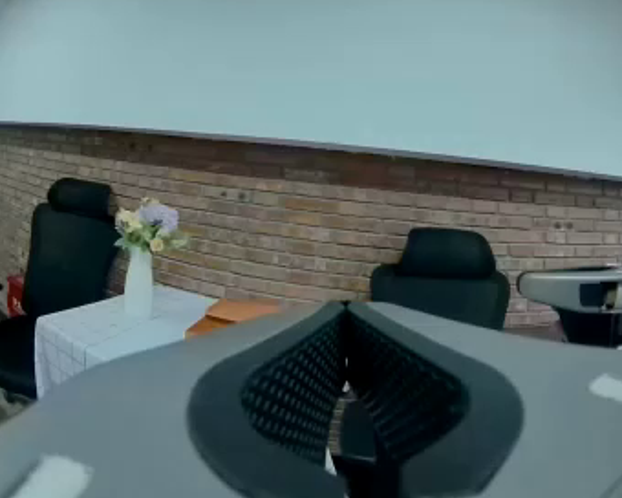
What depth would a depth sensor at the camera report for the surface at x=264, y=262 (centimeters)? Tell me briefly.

115.0cm.

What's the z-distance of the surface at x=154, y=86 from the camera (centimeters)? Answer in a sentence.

It's about 101.9cm away.

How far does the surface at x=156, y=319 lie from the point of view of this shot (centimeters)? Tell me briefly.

Estimated at 88.7cm.

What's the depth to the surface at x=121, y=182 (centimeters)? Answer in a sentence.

That's 123.6cm.

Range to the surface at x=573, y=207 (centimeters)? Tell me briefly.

About 92.8cm from the camera.

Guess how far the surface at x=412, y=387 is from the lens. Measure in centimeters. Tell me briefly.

Approximately 7.8cm.

